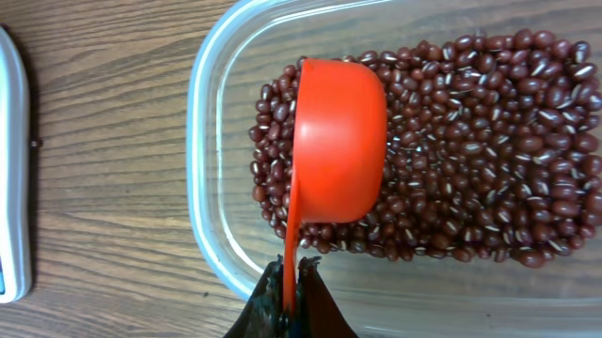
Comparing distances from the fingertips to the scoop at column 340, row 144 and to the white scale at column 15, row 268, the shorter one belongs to the scoop.
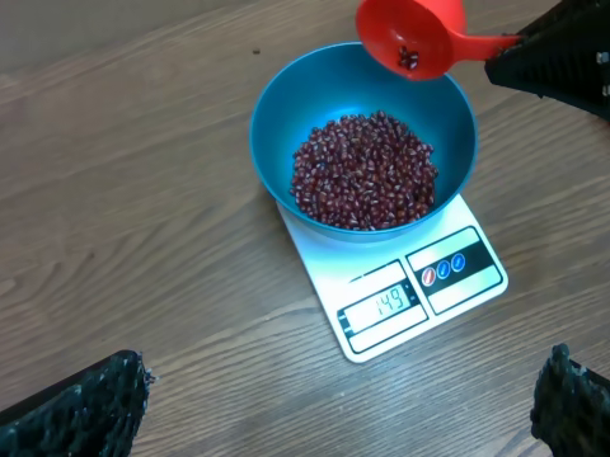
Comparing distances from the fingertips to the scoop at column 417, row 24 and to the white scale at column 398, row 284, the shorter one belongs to the scoop.
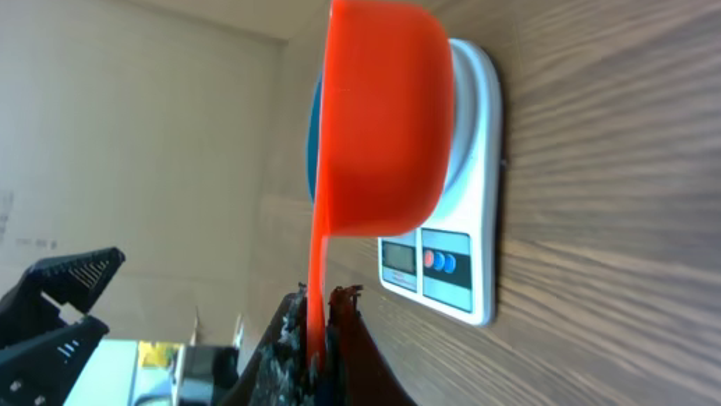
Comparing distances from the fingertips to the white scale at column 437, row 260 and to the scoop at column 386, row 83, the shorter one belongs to the scoop.
